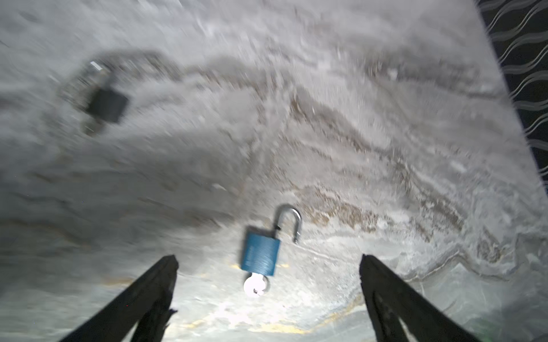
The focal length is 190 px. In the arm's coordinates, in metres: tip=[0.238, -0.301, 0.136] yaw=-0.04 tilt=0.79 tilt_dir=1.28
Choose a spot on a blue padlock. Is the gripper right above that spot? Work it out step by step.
Blue padlock: at (261, 246)
Going straight down, the gripper lands at: (239, 243)
Error right in the image ≈ 0.022 m
Error up in the image ≈ -0.002 m
Image right, in the arm's axes = (cos(yaw), sin(yaw)) = (cos(-0.04), sin(-0.04)) = (0.999, -0.040)
Image up, in the arm's axes = (-sin(yaw), cos(yaw)) = (0.040, 0.999)
Move = error right * image right + error up * image up = 0.022 * (0.999, -0.040) + (-0.002) * (0.040, 0.999) = (0.022, -0.003) m
Goal = tip + move = (0.238, -0.301) + (0.022, -0.003) = (0.260, -0.304) m
Length of the move = sqrt(0.022^2 + (-0.003)^2) = 0.022 m
Lined up (within 0.02 m)? 0.022 >= 0.02, so no
